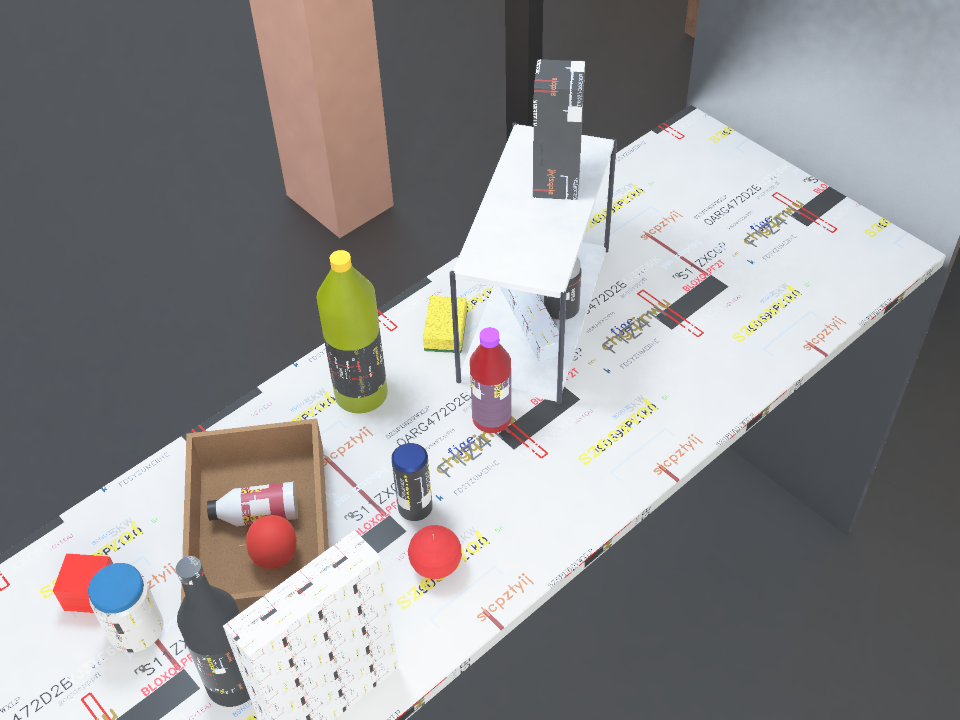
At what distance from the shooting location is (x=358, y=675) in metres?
1.609

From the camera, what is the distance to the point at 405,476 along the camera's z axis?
5.734 ft

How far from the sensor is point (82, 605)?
173.6 centimetres

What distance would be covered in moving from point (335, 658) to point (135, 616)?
1.000ft

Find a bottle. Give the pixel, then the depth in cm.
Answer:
(209, 634), 150.8 cm

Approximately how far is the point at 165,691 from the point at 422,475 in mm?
460

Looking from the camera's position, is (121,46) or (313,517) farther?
(121,46)

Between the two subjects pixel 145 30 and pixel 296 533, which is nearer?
pixel 296 533

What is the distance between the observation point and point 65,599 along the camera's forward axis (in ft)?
5.666

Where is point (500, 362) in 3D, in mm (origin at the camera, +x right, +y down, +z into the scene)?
(31, 4, 1834)

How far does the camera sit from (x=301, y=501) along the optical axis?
6.118 ft

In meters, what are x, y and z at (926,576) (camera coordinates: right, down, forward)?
(1.025, 0.497, 2.794)

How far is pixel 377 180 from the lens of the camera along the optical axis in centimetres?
353.8

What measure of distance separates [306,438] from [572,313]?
0.504 m

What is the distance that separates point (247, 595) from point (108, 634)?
0.198 metres

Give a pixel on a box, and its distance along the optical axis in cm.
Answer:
(534, 322), 203.2 cm

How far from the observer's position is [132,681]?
1680 mm

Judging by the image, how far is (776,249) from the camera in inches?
86.60

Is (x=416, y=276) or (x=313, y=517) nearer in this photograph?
(x=313, y=517)
